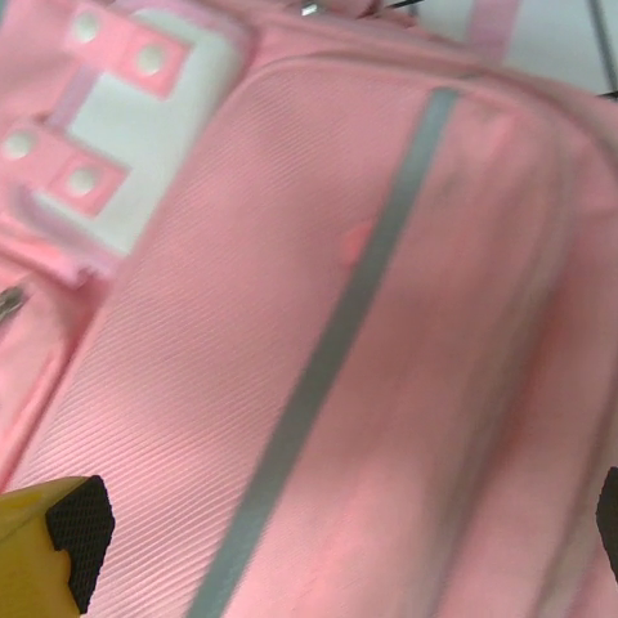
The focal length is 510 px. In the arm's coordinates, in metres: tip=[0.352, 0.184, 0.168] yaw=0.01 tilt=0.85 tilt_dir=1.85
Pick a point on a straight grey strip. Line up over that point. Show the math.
Straight grey strip: at (343, 322)
Going straight down, the gripper lands at: (400, 499)
Error right in the picture ≈ -0.014 m
Error up in the picture ≈ 0.050 m
Picture right, in the arm's axes = (cos(yaw), sin(yaw)) = (cos(0.01), sin(0.01)) = (1.000, 0.010)
Picture up, in the arm's axes = (-sin(yaw), cos(yaw)) = (-0.010, 1.000)
Move = error right × picture right + error up × picture up = -0.014 × (1.000, 0.010) + 0.050 × (-0.010, 1.000) = (-0.015, 0.050) m
New position = tip + move = (0.352, 0.184) + (-0.015, 0.050) = (0.337, 0.234) m
Length of the move = √((-0.015)² + 0.050²) = 0.052 m
Already lined up (within 0.02 m)? 0.052 ≥ 0.02, so no
